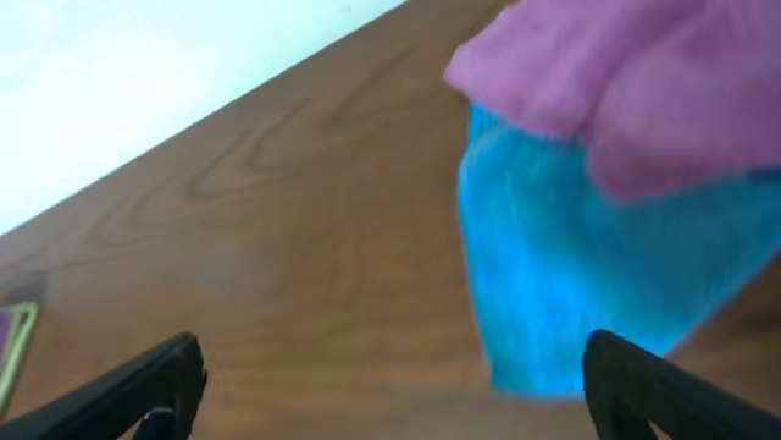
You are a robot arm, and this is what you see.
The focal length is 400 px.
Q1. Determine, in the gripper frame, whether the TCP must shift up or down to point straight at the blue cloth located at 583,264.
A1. Down

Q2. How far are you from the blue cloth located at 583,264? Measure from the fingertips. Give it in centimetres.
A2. Approximately 14.8 cm

